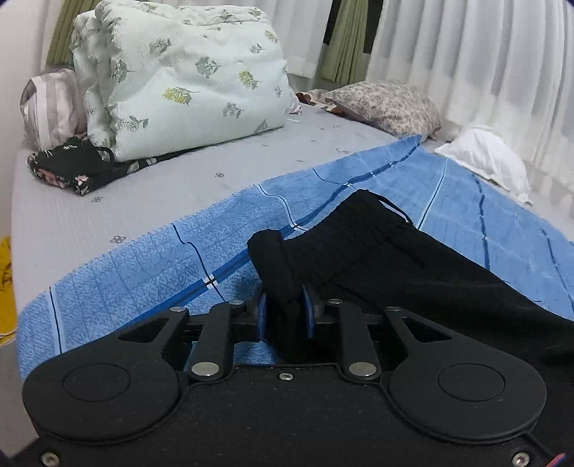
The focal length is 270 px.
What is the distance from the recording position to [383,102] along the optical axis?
2.988 ft

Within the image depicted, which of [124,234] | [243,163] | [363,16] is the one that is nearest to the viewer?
[124,234]

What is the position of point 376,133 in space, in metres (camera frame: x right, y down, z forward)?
(0.302, -0.310, 0.834)

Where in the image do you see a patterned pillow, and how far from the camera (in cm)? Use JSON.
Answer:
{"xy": [387, 104], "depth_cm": 90.6}

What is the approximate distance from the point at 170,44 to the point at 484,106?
1.59 metres

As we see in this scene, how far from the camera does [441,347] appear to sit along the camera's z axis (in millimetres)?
62

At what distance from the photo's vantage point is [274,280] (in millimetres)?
139

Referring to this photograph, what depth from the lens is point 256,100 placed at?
1.497 ft

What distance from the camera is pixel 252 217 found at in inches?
8.96

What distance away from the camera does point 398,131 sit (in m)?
0.88

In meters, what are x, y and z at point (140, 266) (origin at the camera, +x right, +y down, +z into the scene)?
(-0.096, 0.027, 0.155)

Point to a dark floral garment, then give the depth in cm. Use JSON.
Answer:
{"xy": [72, 165], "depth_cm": 24.6}

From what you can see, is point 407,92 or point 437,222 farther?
point 407,92

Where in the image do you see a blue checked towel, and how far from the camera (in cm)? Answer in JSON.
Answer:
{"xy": [151, 259], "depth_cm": 16.3}

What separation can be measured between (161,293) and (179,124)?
267 mm

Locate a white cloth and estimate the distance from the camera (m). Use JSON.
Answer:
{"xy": [488, 158], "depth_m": 0.767}

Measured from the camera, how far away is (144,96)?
292 mm

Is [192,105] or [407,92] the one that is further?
[407,92]

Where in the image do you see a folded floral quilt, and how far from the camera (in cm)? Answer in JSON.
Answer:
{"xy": [179, 79], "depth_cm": 33.6}

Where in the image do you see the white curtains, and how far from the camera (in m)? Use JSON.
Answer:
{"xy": [484, 61], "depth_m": 0.986}

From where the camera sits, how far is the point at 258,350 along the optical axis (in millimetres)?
128

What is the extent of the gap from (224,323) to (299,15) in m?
1.55

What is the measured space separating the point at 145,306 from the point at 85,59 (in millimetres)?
421
